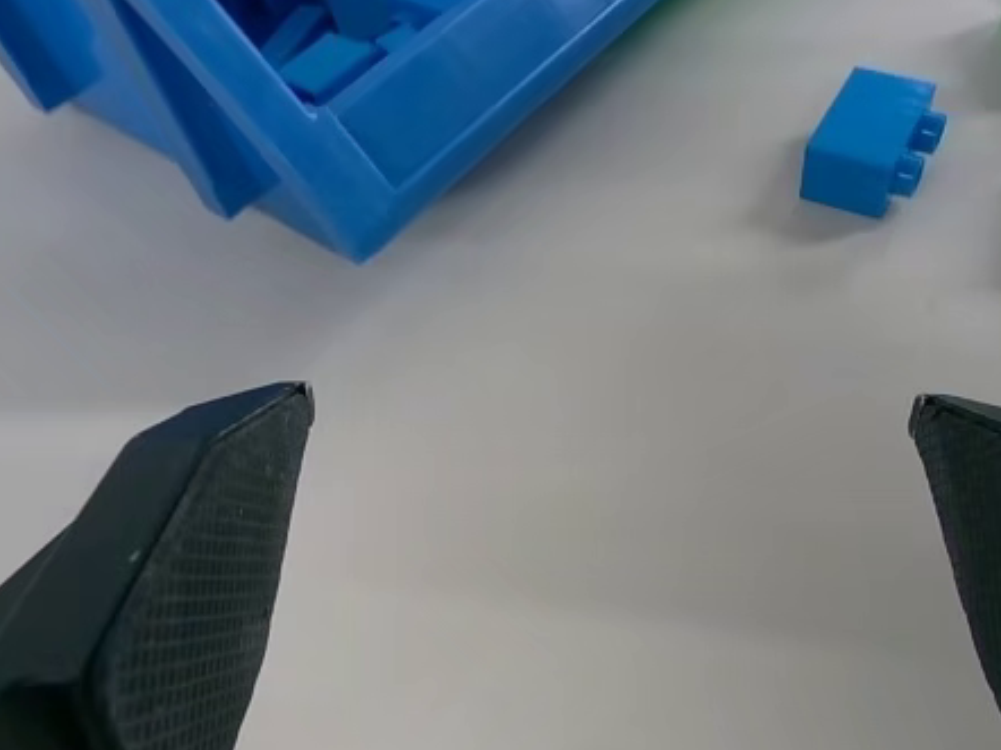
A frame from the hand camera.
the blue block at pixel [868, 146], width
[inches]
0.9in.
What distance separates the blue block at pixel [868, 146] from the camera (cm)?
19.2cm.
